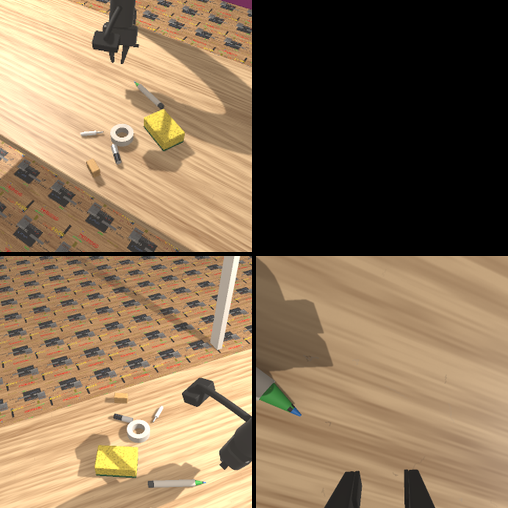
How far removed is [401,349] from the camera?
0.18 meters

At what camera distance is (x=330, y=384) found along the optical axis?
0.19 meters

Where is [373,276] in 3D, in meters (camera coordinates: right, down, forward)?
(-0.005, -0.058, 0.170)

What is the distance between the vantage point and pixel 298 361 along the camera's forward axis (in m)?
0.19

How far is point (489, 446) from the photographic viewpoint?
0.20 m

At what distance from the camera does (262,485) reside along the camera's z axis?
215 mm

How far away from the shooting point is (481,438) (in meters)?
0.20

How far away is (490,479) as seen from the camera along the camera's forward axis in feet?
0.70

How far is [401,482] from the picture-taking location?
0.702 feet

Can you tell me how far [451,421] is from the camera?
198 millimetres
